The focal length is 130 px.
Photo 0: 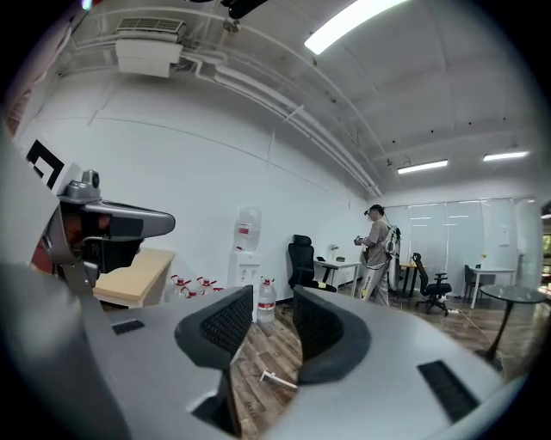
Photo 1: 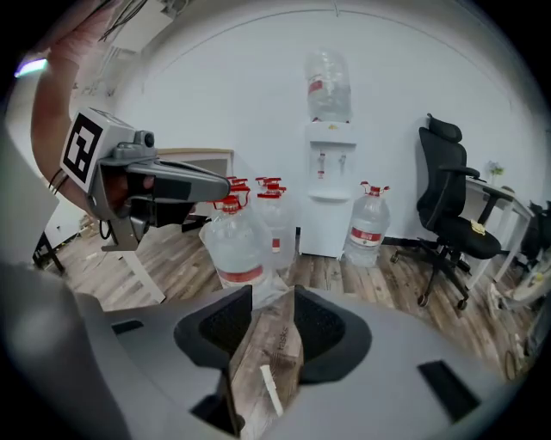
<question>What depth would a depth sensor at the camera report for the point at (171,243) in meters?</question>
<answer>As far as I can tell, the point at (171,243) is 1.01 m from the camera.</answer>
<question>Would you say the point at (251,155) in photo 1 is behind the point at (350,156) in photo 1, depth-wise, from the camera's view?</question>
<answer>yes</answer>
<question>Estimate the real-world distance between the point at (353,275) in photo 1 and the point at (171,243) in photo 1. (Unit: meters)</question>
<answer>The real-world distance between the point at (353,275) in photo 1 and the point at (171,243) in photo 1 is approximately 1.50 m.</answer>
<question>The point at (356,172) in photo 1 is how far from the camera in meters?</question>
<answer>The point at (356,172) in photo 1 lies at roughly 0.61 m from the camera.</answer>
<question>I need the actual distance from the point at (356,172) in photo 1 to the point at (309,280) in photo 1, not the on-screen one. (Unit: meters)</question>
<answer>The vector from the point at (356,172) in photo 1 to the point at (309,280) in photo 1 has a length of 0.65 m.</answer>
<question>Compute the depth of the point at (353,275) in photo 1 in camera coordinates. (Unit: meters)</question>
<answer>The point at (353,275) in photo 1 lies at roughly 0.71 m from the camera.</answer>
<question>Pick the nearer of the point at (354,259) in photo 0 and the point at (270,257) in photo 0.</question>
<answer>Looking at the point at (354,259) in photo 0 and the point at (270,257) in photo 0, the camera sits closer to the point at (270,257) in photo 0.</answer>
